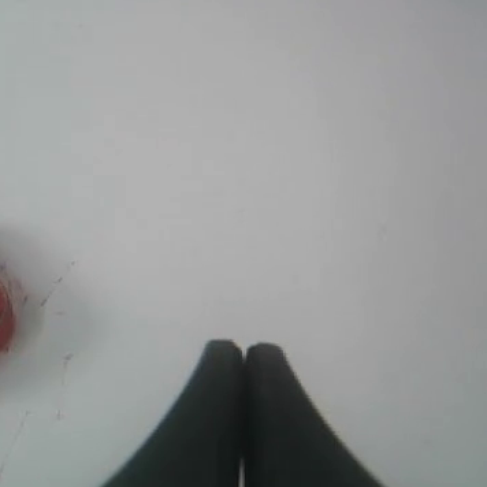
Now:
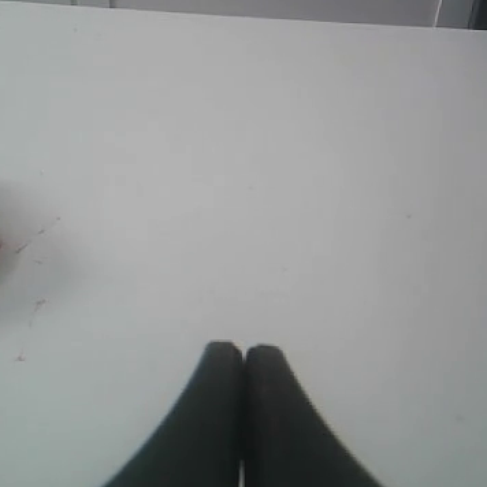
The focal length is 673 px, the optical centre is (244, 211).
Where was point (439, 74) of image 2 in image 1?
[415, 47]
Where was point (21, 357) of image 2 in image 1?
[61, 415]
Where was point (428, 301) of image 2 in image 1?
[401, 324]
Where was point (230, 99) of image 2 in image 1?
[214, 100]
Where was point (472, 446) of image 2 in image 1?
[435, 466]
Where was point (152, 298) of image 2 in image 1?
[164, 344]
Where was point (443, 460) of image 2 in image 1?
[412, 481]
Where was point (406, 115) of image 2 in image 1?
[383, 105]
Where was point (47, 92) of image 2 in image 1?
[40, 110]
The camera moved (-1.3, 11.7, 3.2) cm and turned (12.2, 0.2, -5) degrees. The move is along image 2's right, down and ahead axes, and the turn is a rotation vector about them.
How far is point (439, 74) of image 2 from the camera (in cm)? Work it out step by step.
Same point in image 1: (415, 47)
Lens distortion: small
With the camera's turn undone = (415, 47) rotated by (-12.2, -0.2, 5) degrees = (415, 208)
Parallax in y = 208 - 74 = 134 px
Pixels from centre = 208 - 211 = -3 px
Depth = (focal length * move down - pixels from centre * move ahead) / parallax = (673 * 11.7 - (-3) * 3.2) / 134 = (7874.1 - (-9.6)) / 134 = 7883.7 / 134 = 58.8 cm
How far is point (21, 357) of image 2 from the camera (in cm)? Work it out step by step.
Same point in image 1: (61, 415)
Lens distortion: small
With the camera's turn undone = (61, 415) rotated by (-12.2, -0.2, 5) degrees = (16, 566)
Parallax in y = 566 - 357 = 209 px
Pixels from centre = 566 - 211 = 355 px
Depth = (focal length * move down - pixels from centre * move ahead) / parallax = (673 * 11.7 - 355 * 3.2) / 209 = (7874.1 - 1136) / 209 = 6738.1 / 209 = 32.2 cm
